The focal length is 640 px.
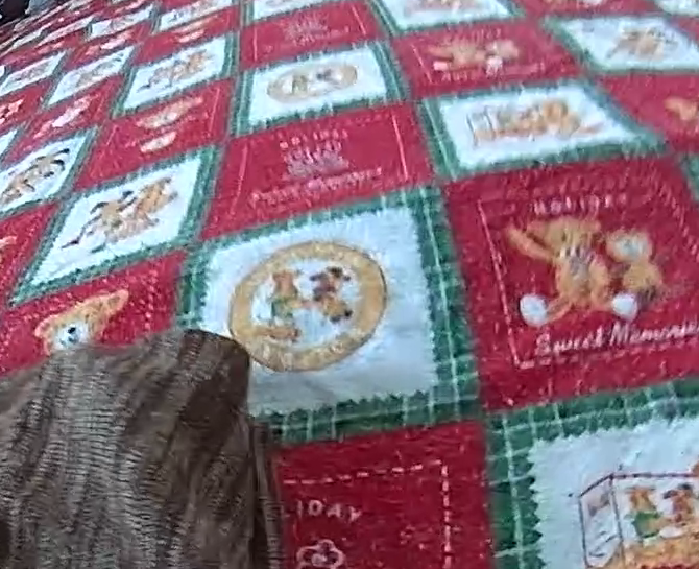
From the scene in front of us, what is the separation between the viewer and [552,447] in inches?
5.94

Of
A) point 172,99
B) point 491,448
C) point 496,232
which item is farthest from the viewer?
point 172,99

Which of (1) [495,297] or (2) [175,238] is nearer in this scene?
(1) [495,297]

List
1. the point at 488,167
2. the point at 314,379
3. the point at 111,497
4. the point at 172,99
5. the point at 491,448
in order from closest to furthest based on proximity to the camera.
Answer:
the point at 111,497 → the point at 491,448 → the point at 314,379 → the point at 488,167 → the point at 172,99

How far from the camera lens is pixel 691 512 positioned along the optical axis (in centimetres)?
12.9

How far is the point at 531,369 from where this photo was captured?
171 mm

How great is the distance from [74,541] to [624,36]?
0.375m

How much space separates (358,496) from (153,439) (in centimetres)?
5.2

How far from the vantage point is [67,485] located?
0.136 m

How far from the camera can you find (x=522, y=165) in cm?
24.4

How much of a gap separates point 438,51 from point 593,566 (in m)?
0.297

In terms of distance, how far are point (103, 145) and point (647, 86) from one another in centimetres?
30.5

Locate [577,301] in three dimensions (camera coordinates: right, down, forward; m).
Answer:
(0.069, 0.002, 0.186)

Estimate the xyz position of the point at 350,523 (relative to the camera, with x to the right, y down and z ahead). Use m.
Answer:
(0.001, 0.057, 0.147)

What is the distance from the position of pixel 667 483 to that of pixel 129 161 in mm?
304

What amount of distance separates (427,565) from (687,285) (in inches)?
4.76

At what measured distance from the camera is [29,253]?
0.290 meters

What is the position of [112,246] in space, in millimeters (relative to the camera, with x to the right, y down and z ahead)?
(-102, -20, 269)

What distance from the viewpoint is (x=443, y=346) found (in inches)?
7.18

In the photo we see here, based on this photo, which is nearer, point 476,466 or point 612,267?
point 476,466

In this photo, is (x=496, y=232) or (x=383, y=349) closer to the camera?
(x=383, y=349)

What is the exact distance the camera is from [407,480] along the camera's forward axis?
0.153 m

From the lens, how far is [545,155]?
24.7cm
